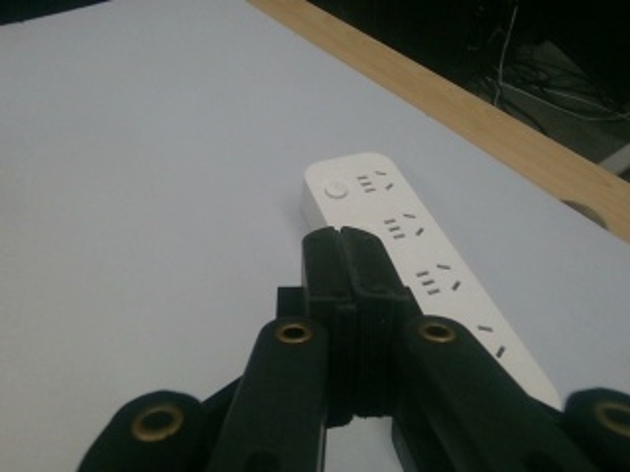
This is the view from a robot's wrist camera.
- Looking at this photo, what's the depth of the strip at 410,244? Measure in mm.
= 258
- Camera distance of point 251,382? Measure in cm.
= 6.1
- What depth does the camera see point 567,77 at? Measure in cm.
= 169.1
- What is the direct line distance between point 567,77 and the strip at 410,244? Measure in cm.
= 180.8
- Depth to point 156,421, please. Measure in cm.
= 5.7
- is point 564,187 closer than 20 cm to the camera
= No.
